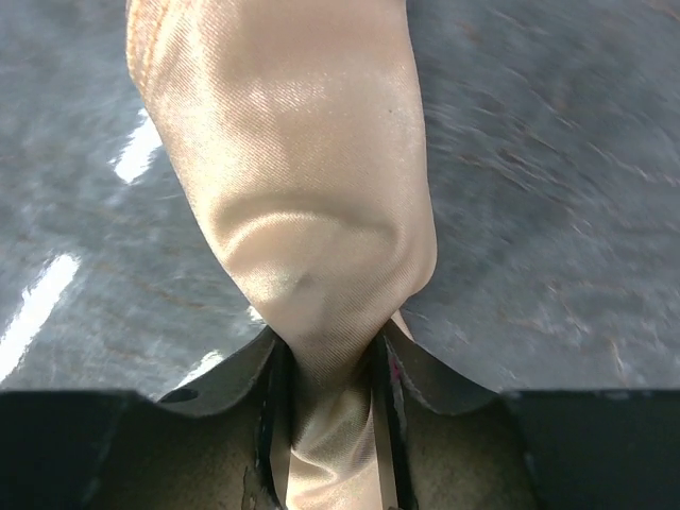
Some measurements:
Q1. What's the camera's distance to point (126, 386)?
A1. Approx. 17.0 cm

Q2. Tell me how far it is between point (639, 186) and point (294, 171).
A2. Approx. 11.4 cm

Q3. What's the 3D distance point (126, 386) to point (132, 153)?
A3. Approx. 9.7 cm

